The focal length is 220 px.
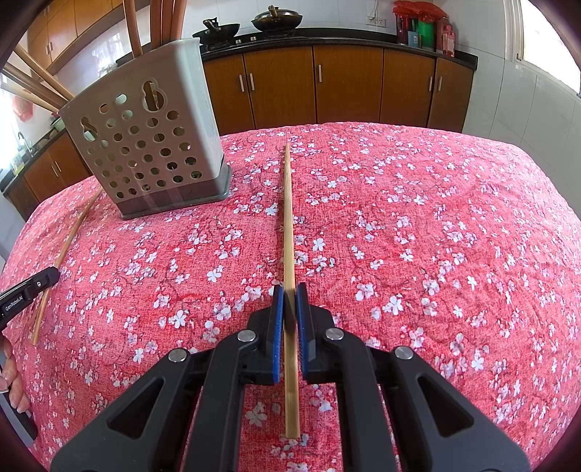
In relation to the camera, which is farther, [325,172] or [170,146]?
[325,172]

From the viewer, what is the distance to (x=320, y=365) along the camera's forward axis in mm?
64

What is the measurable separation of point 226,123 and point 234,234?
4.343 ft

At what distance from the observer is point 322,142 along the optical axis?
0.25 metres

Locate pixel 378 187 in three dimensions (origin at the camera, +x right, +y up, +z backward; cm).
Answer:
(8.1, 4.4, -19.1)

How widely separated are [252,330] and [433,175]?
23.6 cm

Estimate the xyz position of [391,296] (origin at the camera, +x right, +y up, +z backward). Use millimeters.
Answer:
(62, -37, -123)

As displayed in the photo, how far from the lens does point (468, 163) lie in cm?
21.7

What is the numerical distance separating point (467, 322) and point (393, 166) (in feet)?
0.56

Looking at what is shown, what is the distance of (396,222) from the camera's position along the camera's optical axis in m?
0.16

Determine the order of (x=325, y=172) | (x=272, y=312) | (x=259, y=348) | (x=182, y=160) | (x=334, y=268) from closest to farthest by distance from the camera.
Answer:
(x=259, y=348) → (x=272, y=312) → (x=334, y=268) → (x=182, y=160) → (x=325, y=172)

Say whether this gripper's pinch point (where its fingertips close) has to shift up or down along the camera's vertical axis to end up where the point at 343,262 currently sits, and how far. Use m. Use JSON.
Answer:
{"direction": "up", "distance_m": 0.019}

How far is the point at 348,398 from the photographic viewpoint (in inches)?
1.83

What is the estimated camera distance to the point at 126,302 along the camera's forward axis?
0.13 metres

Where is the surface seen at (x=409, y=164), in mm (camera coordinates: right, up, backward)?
(131, 79, -214)

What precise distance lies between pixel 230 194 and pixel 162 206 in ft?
0.23

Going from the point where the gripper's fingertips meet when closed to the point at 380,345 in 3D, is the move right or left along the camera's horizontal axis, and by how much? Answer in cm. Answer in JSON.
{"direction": "right", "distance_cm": 4.8}

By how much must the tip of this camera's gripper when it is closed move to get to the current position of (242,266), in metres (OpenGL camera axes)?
(-0.033, 0.016, -0.018)

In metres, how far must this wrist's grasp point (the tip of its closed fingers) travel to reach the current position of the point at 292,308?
0.01

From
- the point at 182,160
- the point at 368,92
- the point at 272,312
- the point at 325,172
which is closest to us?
the point at 272,312

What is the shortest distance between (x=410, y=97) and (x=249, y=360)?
5.263 feet

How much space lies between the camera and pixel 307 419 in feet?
0.28

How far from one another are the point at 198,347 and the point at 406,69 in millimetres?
1567

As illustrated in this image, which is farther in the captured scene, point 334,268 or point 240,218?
point 240,218

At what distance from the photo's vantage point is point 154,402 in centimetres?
4.4

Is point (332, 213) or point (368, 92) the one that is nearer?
point (332, 213)

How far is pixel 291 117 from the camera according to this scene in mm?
1236
